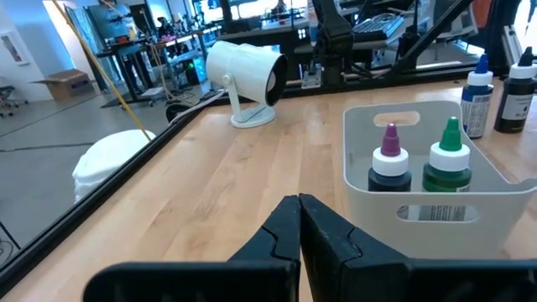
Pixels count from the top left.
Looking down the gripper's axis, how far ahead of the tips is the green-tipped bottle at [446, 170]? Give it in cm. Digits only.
10.9

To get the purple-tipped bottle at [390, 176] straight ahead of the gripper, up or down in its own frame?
down

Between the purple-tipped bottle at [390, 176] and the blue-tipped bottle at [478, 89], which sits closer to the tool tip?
purple-tipped bottle

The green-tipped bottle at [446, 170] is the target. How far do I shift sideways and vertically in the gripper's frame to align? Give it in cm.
13.5 right / 3.4 down

